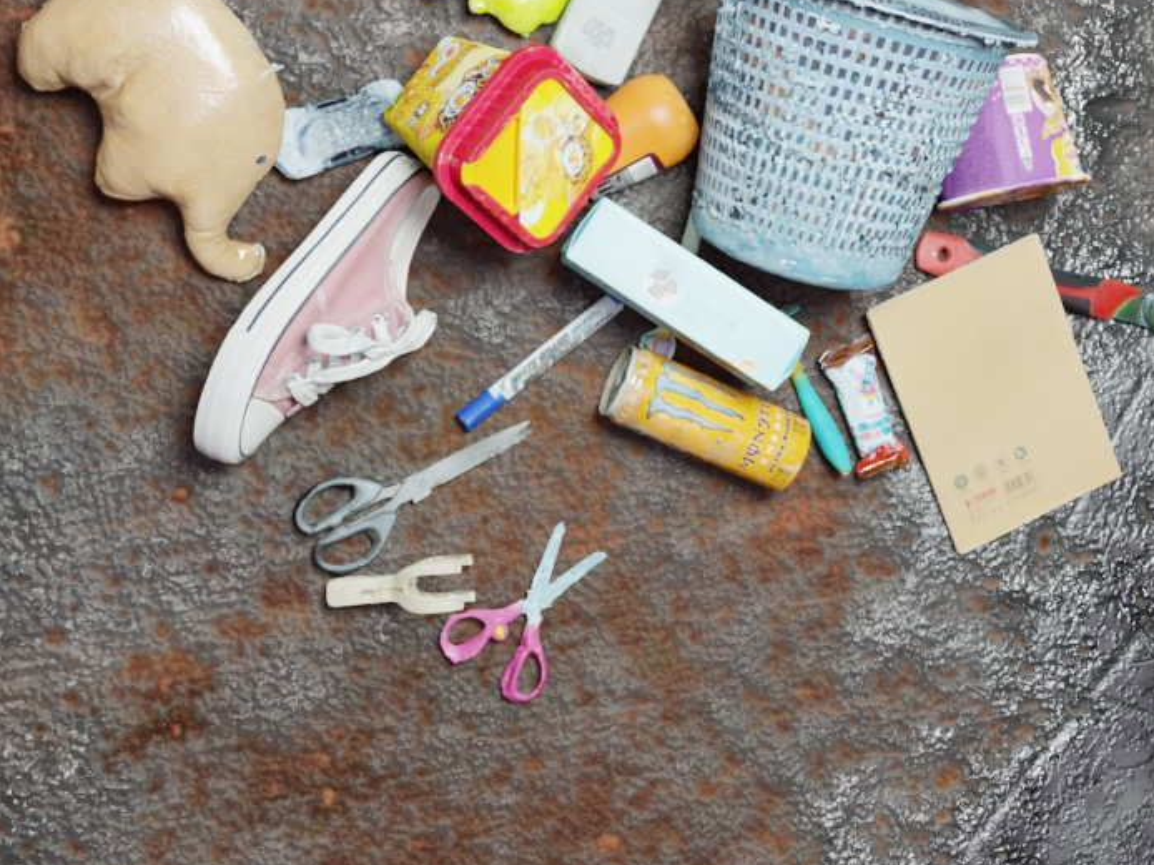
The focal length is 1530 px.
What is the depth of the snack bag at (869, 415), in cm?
113.8
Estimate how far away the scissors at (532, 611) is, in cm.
109.5
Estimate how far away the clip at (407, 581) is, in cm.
104.7
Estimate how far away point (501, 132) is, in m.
0.95
